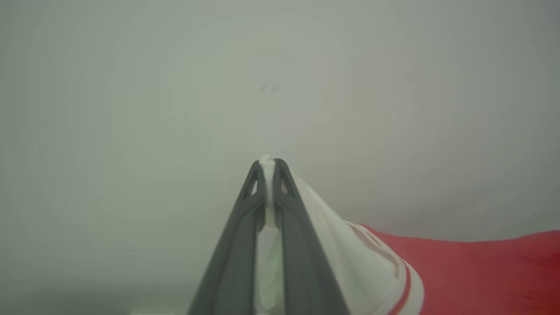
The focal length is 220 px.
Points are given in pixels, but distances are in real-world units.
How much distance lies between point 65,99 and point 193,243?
0.259m

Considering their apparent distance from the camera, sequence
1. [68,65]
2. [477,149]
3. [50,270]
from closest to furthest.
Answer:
1. [68,65]
2. [477,149]
3. [50,270]

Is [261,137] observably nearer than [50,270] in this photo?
Yes

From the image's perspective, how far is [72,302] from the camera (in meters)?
0.346

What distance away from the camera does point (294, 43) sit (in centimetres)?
28.4

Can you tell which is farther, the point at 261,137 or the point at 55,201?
the point at 55,201

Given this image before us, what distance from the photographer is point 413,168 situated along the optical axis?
0.282 m

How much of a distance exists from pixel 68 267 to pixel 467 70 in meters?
0.745

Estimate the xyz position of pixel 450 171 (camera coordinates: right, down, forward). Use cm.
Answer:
(23.4, 2.9, 28.4)

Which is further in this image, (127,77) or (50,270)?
(50,270)

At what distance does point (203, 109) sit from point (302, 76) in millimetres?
139

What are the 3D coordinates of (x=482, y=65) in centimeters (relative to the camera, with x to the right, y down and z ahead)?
(31.5, -13.1, 31.6)

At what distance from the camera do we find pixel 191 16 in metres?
0.259

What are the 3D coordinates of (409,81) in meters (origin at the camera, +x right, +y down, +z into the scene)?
(0.194, -0.102, 0.313)

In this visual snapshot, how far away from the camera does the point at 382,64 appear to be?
0.306 m

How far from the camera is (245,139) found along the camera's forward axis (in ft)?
0.876

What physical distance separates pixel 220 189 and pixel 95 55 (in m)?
0.228

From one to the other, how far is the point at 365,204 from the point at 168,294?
37.5 cm

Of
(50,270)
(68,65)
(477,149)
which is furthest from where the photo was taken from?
(50,270)

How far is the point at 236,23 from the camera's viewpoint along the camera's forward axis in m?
0.268

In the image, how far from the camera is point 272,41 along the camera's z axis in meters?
0.280

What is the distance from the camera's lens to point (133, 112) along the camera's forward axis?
0.879 feet

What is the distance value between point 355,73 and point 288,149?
0.149 meters
